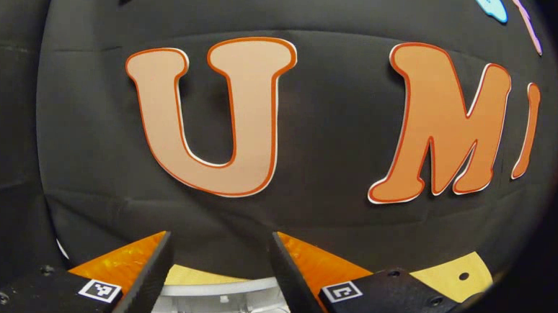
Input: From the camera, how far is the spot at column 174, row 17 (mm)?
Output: 360 mm from the camera.
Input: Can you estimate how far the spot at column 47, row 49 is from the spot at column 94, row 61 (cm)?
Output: About 19.9 cm.
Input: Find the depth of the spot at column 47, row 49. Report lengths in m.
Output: The camera is 0.319 m from the spot at column 47, row 49.
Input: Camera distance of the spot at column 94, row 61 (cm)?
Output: Approximately 37.7 cm.
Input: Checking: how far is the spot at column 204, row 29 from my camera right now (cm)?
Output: I'd say 36.5 cm.
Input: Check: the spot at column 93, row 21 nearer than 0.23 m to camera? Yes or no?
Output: no
